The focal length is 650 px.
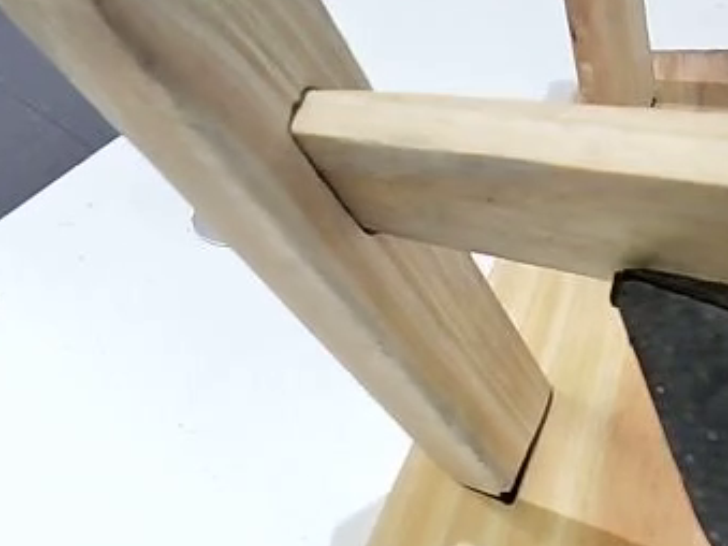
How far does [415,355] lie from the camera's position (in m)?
0.14

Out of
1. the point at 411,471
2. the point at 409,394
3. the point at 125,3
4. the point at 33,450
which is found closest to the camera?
the point at 125,3

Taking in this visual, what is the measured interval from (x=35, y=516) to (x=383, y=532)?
15.4cm

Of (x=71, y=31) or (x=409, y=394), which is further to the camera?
(x=409, y=394)

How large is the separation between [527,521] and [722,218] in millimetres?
122

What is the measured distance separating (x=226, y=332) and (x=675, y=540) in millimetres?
200

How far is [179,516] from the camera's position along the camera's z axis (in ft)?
0.77

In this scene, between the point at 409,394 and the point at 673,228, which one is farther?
the point at 409,394

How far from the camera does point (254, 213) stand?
101 mm

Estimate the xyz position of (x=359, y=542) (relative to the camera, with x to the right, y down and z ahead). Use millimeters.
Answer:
(-1, 85, 204)

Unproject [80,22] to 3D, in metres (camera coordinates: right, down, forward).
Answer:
(-0.034, -0.030, 0.077)

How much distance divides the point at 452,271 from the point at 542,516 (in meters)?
0.08

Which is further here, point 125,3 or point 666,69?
point 666,69

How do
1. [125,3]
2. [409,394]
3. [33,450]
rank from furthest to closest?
[33,450] → [409,394] → [125,3]

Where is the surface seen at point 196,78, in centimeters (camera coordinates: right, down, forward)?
(-2.2, -2.6, 8.7)

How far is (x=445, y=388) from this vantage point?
14.7cm

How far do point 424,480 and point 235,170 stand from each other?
0.13 metres

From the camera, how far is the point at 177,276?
34.0 cm

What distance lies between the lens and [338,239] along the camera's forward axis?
112 millimetres

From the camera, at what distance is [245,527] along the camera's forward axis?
0.726 ft

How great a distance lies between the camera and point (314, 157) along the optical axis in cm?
10.2

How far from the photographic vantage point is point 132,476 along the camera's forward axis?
0.26 metres

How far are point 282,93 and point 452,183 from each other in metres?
0.03
